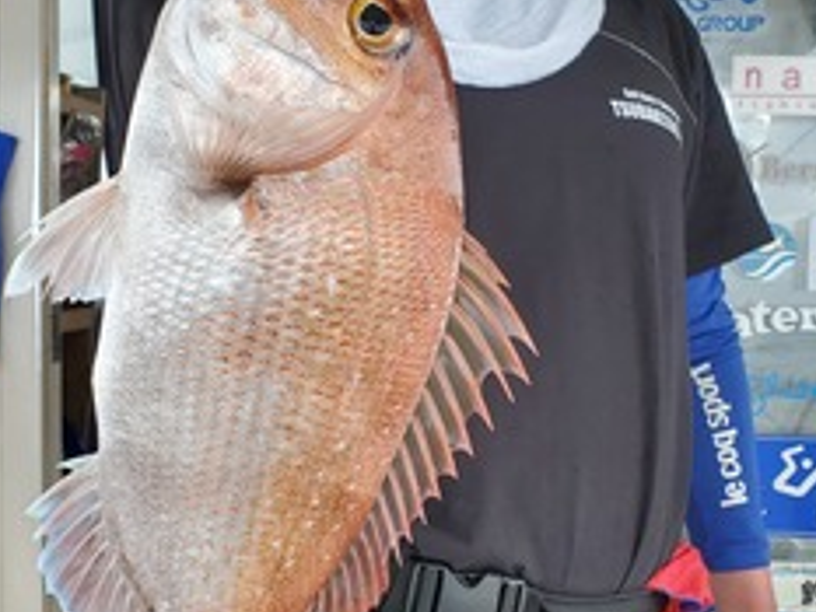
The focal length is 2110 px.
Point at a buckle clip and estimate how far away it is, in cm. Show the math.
Pixel: (464, 603)
Edge pixels: (404, 592), (523, 610)
Span in the image = sqrt((523 - 404)^2 + (610 - 592)^2) = 120 px
True span ≈ 8.5 cm
Depth = focal length * true span / span in the image = 2110 * 8.5 / 120 = 149.5 cm
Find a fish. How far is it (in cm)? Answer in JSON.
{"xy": [253, 365], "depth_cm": 127.2}
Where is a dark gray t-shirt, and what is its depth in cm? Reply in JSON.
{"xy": [600, 347], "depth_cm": 152.3}
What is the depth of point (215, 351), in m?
1.271
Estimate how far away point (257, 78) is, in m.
1.218
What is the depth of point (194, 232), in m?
1.259
